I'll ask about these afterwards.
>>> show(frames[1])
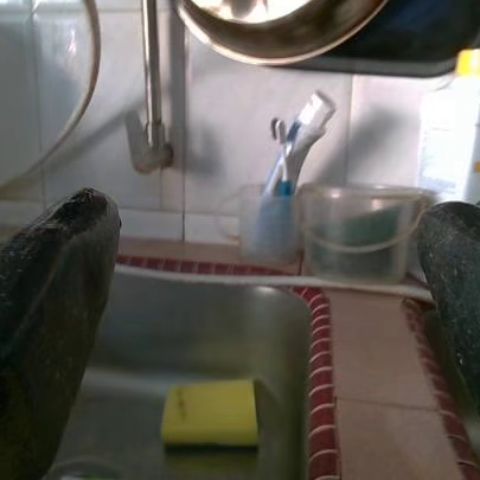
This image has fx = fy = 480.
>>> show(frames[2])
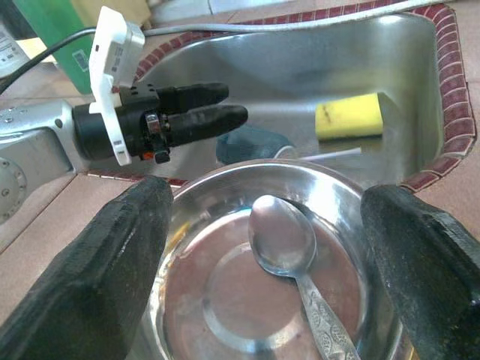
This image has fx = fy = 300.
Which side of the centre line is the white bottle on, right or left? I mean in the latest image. left
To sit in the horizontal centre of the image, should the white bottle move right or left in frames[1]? left
